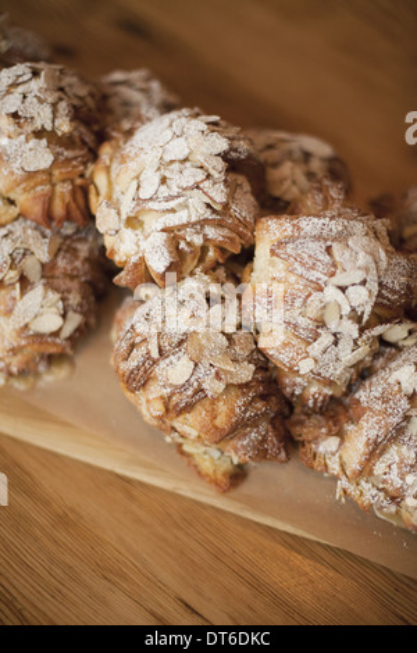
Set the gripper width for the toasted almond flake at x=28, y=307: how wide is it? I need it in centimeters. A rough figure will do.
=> 1 centimeter.
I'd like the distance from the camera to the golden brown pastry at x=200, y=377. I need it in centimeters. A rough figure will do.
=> 40 centimeters.
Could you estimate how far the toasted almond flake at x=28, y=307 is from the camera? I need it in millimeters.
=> 435 millimeters.
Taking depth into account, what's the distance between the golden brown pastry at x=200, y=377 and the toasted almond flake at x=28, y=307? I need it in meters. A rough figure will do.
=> 0.09 meters.
